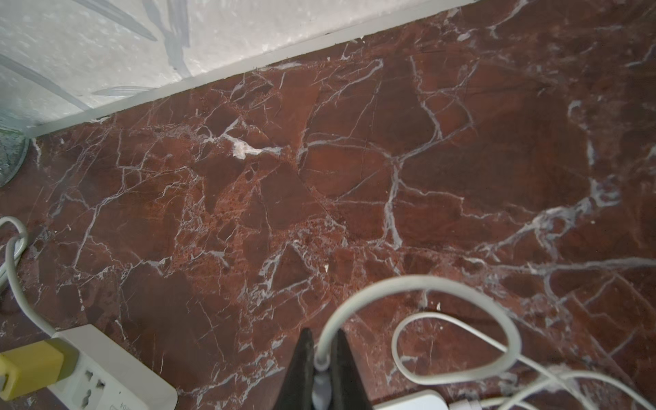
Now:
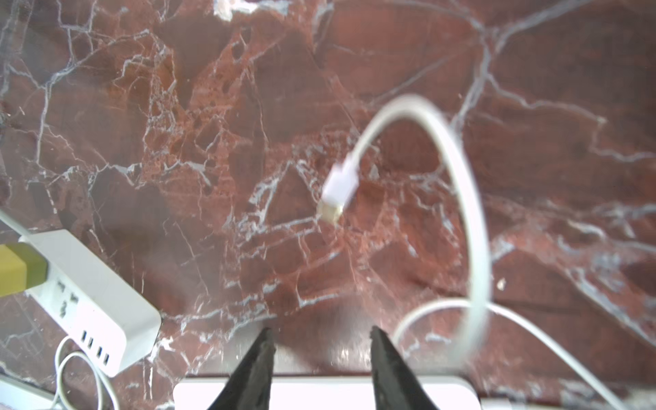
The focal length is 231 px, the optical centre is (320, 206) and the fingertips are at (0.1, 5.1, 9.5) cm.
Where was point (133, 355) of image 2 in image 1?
out of view
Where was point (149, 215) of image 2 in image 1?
[174, 298]
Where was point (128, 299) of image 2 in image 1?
[150, 379]
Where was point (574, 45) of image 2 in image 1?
[437, 163]
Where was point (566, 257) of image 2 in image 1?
[470, 280]
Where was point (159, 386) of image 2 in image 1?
out of view
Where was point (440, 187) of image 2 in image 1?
[387, 246]
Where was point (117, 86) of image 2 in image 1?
[157, 203]
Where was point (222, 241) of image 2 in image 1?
[237, 309]
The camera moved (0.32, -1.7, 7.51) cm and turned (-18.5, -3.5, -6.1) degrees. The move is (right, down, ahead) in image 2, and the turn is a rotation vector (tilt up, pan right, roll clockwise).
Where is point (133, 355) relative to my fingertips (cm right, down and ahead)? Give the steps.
Match in image 1: out of view, so can't triangulate
Estimated depth ≈ 20.4 cm
Right of the camera ≈ -16.6 cm
Down from the camera ≈ 12.3 cm
Offset = (right, down, depth) - fingertips = (-16.6, 12.3, 20.4) - (0.1, 5.1, 9.5) = (-16.7, 7.2, 10.9) cm
Between the fingers? no
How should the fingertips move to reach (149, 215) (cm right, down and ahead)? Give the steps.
Match in image 1: (174, 298)
Lens distortion: small
Without the rotation = (174, 298) rotated by (18.5, 3.5, 6.1) degrees = (197, 204)
Parallax in x = 197 - 149 = 48 px
Pixels from centre = 197 - 320 = -123 px
Depth = (focal length * move right - pixels from centre * move ahead) / parallax = (231 * 0.32 - (-123) * 7.51) / 48 = (73.92 - (-923.73)) / 48 = 997.65 / 48 = 20.8 cm
Right of the camera ≈ -15.5 cm
Down from the camera ≈ 0.7 cm
Offset = (right, down, depth) - fingertips = (-15.5, 0.7, 20.8) - (0.1, 5.1, 9.5) = (-15.6, -4.4, 11.3) cm
Between the fingers? no
